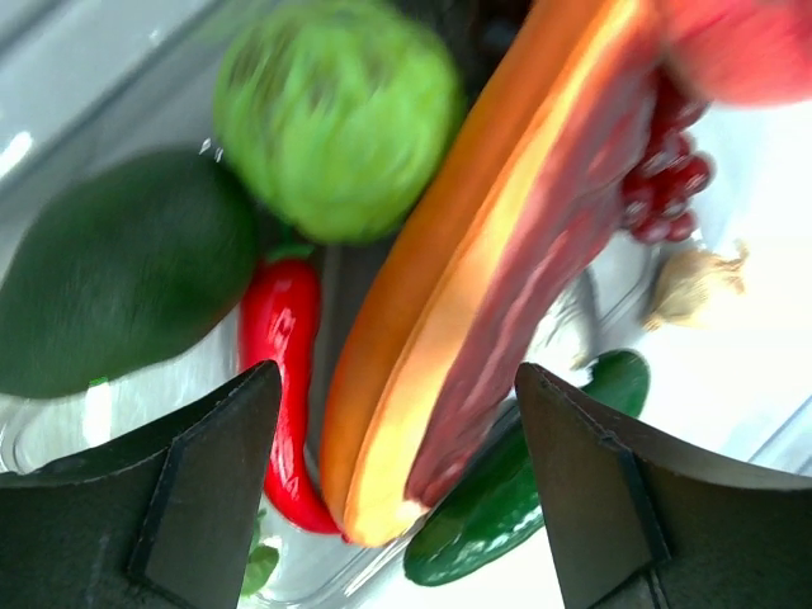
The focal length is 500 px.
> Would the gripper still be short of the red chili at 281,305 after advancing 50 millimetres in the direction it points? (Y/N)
N
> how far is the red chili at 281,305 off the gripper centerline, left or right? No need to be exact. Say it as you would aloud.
Forty-four millimetres left
